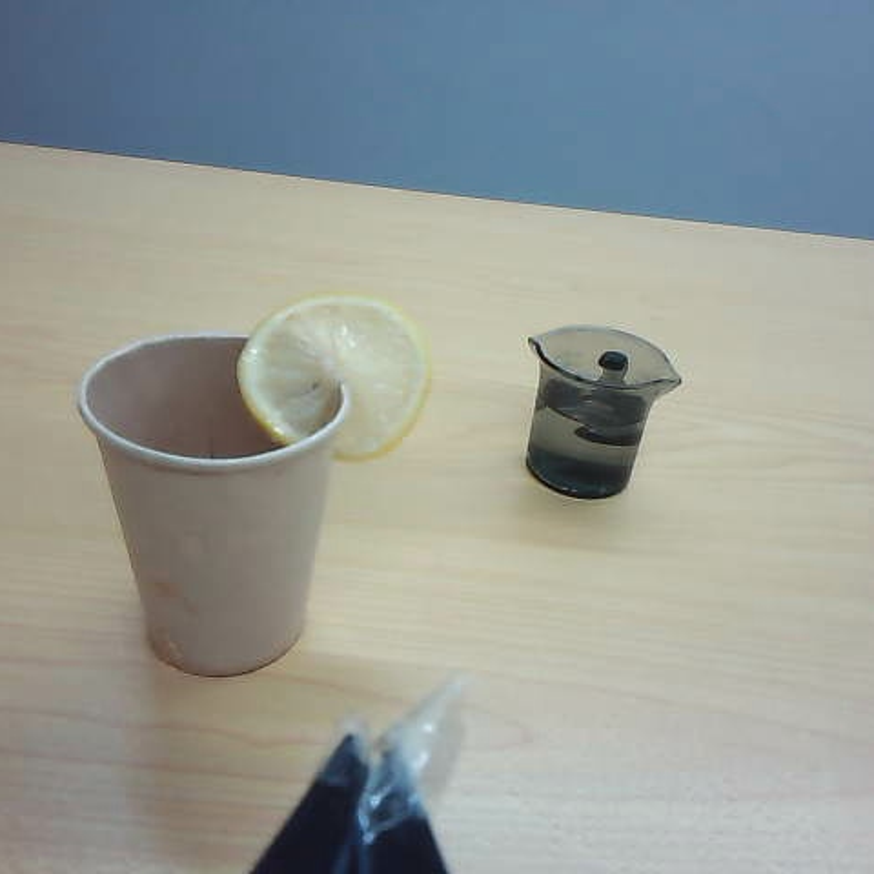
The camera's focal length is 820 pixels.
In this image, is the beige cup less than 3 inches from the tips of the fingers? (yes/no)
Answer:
No.
